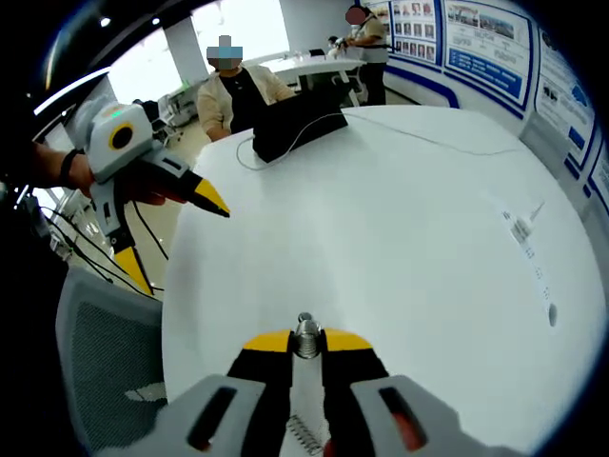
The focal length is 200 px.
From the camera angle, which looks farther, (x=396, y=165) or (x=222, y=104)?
(x=222, y=104)

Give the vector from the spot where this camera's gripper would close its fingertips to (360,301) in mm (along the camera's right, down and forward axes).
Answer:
(53, 10, 80)

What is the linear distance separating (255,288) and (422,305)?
0.647ft

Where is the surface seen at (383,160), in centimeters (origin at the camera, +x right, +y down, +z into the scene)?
(14.1, -14.0, 33.6)

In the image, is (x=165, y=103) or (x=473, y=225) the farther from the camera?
(x=165, y=103)

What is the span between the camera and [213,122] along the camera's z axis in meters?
0.742

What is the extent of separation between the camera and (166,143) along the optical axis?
2649 millimetres

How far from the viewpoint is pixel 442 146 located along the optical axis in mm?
352

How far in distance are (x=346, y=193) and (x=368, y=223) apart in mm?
64

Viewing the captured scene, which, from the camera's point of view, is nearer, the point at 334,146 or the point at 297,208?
the point at 297,208

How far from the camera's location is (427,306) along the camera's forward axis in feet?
0.613

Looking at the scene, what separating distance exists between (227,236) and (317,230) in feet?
0.438

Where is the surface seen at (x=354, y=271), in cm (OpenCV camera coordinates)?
(5.4, 4.2, 22.6)

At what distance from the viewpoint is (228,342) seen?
0.194 metres

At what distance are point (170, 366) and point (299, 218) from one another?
28.1cm

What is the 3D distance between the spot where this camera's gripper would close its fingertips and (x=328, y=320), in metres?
0.080

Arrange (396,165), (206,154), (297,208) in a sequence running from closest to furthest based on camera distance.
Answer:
(297,208), (396,165), (206,154)

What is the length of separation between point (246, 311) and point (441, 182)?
36.3cm

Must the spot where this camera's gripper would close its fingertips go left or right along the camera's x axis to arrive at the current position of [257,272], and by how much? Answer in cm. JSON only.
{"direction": "left", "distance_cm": 6.8}

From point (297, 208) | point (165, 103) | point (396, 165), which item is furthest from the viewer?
point (165, 103)

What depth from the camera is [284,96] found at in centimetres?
85.6

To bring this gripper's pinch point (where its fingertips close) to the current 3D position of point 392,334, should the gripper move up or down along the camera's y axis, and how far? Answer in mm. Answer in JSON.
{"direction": "down", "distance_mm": 41}

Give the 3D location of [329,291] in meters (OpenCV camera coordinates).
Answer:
(0.024, 0.063, 0.217)

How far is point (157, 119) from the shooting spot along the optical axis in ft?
6.812

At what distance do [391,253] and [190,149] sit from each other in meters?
2.990

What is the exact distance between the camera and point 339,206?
0.286 metres

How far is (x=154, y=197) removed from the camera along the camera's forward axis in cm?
18.9
